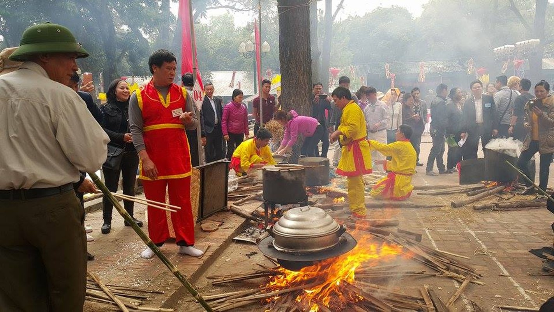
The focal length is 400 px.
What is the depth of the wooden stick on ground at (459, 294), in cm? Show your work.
Endpoints: (469, 278), (448, 307)
Actual size ≈ 35.6 cm
Size in the image = √((469 - 448)² + (307 - 278)²) = 36 px
Distance = focal length · actual size / size in the image = 400 · 35.6 / 36 = 395.6 cm
